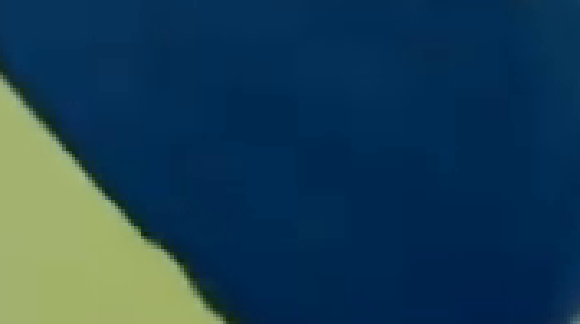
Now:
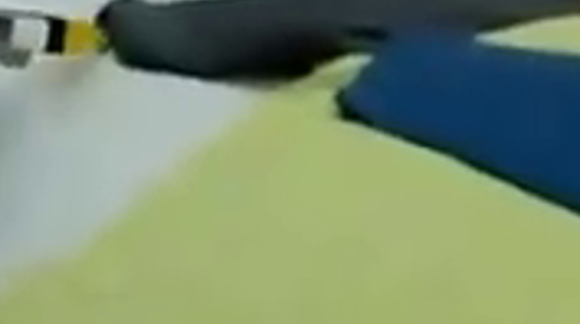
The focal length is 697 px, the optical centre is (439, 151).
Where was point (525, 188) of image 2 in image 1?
[108, 181]
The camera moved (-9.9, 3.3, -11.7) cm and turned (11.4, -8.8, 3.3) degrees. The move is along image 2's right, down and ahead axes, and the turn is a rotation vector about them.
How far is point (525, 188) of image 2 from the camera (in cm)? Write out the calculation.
Match in image 1: (108, 181)
Lens distortion: too large to triangulate
Estimated depth ≈ 30.0 cm
